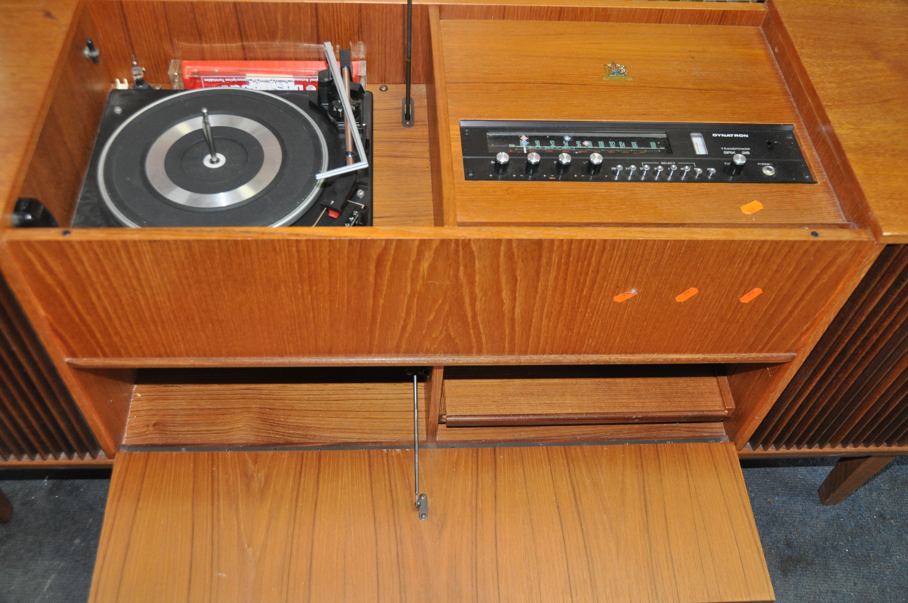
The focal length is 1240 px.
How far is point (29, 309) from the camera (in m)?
1.274
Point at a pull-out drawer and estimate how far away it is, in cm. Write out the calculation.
Position in the image: (584, 395)
Edge pixels: (445, 398), (728, 395)
Apparent size = sqrt((728 - 445)**2 + (398 - 395)**2) = 283 px
True size ~ 35.6 cm
Distance = focal length * true size / apparent size = 1240 * 35.6 / 283 = 156.0 cm
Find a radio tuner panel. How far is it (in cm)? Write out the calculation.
Position in the image: (632, 151)
Edge pixels: (463, 148), (801, 156)
Apparent size = sqrt((801 - 463)**2 + (156 - 148)**2) = 338 px
True size ~ 37.0 cm
Distance = focal length * true size / apparent size = 1240 * 37.0 / 338 = 135.7 cm
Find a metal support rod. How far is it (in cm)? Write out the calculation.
Position in the image: (416, 448)
Edge pixels: (414, 369), (421, 519)
Apparent size = sqrt((421 - 414)**2 + (519 - 369)**2) = 150 px
True size ~ 17.7 cm
Distance = focal length * true size / apparent size = 1240 * 17.7 / 150 = 146.3 cm
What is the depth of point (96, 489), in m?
1.847
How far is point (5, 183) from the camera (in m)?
1.217
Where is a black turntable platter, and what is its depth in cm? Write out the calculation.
Position in the image: (202, 184)
Edge pixels: (96, 172), (327, 152)
Apparent size = sqrt((327 - 96)**2 + (172 - 152)**2) = 232 px
True size ~ 25.3 cm
Distance = focal length * true size / apparent size = 1240 * 25.3 / 232 = 135.2 cm
